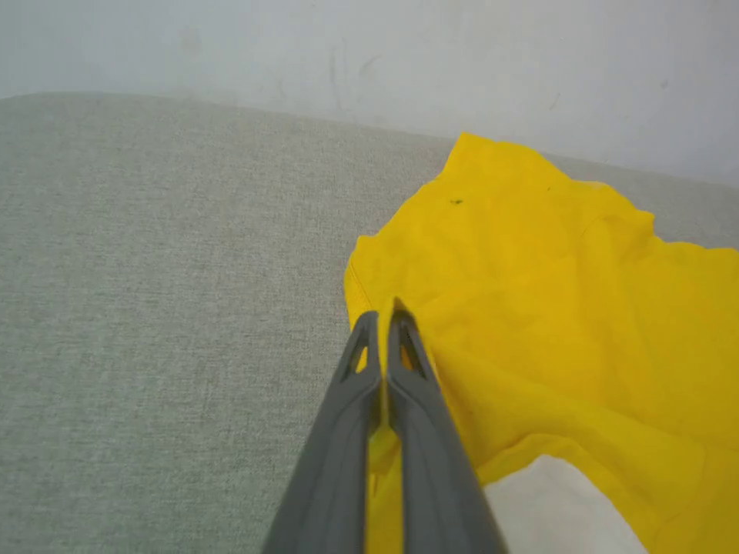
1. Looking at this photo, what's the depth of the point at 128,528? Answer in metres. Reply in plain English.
The z-distance from the camera to the point at 128,528 is 0.122 m.
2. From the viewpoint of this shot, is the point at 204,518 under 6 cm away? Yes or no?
no
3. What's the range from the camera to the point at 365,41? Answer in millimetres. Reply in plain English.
From where the picture was taken, the point at 365,41 is about 394 mm away.
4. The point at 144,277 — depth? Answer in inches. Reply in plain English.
The point at 144,277 appears at a camera distance of 7.1 in.
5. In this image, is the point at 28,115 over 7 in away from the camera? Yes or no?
yes
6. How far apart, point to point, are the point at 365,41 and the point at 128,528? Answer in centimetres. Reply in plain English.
Going straight from the point at 365,41 to the point at 128,528 covers 43.4 cm.
